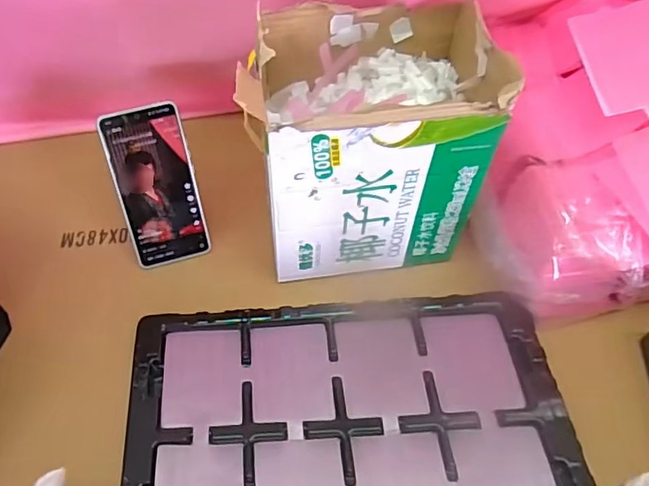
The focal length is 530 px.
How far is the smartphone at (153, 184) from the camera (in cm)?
53.7
